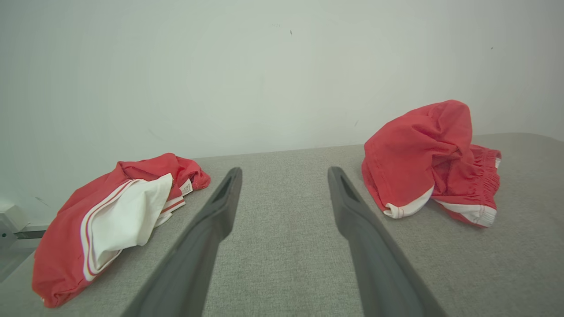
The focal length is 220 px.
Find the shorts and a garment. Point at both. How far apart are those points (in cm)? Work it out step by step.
Shorts: pixel (429, 158), depth ≈ 26.0 cm
Garment: pixel (118, 215), depth ≈ 24.5 cm
Gap across the image ≈ 37.8 cm
Depth gap = 26.0 - 24.5 = 1.5 cm
Distance = √(gap across the image² + depth gap²) = √(37.8² + 1.5²) = 37.8 cm
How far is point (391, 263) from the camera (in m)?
0.06
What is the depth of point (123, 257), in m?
0.24
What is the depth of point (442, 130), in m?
0.28
